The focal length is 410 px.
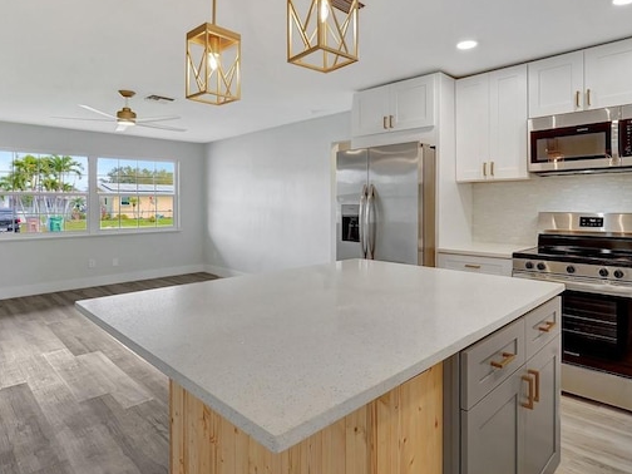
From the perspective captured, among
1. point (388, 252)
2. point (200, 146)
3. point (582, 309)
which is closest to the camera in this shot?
point (582, 309)

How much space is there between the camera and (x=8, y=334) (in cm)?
436

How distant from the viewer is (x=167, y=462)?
2150mm

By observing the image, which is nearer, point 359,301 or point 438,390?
point 438,390

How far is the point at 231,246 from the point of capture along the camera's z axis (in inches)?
282

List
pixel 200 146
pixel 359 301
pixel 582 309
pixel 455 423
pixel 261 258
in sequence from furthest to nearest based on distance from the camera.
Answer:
pixel 200 146, pixel 261 258, pixel 582 309, pixel 359 301, pixel 455 423

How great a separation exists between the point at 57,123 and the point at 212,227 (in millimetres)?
2813

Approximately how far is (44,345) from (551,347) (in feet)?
14.0

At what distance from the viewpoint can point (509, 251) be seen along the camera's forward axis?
3039 mm

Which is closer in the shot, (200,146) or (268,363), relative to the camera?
(268,363)

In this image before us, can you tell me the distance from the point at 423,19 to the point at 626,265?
1.97 metres

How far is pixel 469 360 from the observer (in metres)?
1.13

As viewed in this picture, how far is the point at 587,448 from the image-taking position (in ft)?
6.79

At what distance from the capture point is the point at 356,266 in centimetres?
231

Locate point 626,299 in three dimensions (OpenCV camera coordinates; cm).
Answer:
(191, 38, 239)

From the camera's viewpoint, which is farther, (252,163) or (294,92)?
(252,163)

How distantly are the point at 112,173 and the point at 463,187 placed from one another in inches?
220

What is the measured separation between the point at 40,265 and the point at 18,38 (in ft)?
13.5

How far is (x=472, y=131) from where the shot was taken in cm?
344

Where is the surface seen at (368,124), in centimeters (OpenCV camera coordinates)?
(51, -109, 390)

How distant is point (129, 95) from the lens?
4.32 m

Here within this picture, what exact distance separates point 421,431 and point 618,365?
210cm

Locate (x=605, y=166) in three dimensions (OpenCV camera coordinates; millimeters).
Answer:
(1994, -489, 2671)
